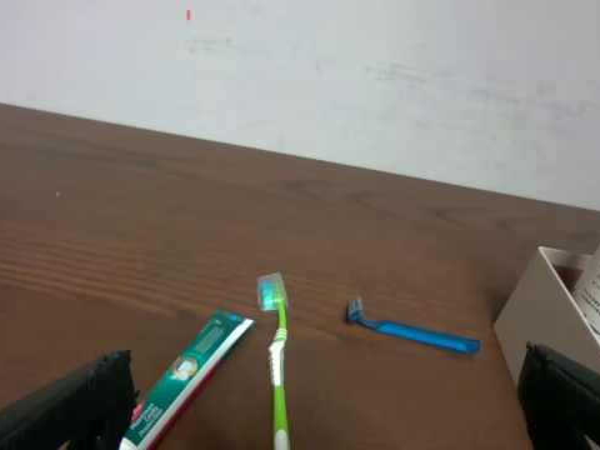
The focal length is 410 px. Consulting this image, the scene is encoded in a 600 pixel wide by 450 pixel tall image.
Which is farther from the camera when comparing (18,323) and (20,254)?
(20,254)

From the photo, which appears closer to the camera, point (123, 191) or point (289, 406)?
point (289, 406)

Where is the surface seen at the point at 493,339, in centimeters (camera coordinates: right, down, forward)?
(17.0, 10.0, 34.6)

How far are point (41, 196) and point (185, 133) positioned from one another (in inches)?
9.20

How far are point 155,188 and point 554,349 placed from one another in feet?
1.373

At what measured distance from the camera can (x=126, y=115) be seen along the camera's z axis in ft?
1.987

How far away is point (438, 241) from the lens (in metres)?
0.470

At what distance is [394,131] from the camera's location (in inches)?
22.89

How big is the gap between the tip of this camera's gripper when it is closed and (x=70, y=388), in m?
0.050

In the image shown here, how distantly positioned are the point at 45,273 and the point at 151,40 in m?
0.353

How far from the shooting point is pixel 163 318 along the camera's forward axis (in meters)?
0.316

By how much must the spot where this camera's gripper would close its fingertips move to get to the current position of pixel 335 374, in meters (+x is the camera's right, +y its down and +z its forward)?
(0.023, 0.075, 0.198)

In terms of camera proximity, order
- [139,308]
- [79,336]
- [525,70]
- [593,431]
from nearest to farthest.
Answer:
[593,431]
[79,336]
[139,308]
[525,70]

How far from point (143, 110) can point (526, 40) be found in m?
0.531

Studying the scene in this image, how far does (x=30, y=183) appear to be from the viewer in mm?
445

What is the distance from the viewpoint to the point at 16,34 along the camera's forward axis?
560mm

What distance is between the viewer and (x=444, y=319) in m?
0.359

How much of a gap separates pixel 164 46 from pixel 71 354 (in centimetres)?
42.4

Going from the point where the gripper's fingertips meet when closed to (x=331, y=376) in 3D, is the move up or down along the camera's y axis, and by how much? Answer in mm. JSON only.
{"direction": "down", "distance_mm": 75}

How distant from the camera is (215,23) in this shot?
52.8cm

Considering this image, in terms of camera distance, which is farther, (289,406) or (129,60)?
(129,60)

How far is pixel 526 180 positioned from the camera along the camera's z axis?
1.975 feet

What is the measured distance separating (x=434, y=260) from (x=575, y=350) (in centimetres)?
20.0

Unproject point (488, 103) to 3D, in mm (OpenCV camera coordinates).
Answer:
(260, -168, 547)

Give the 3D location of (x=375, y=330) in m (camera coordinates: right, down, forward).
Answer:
(0.063, 0.088, 0.335)

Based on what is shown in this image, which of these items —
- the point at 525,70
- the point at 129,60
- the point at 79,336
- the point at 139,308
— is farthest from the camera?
the point at 129,60

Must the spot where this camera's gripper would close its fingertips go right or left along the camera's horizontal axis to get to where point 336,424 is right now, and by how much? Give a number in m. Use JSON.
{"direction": "right", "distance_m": 0.020}
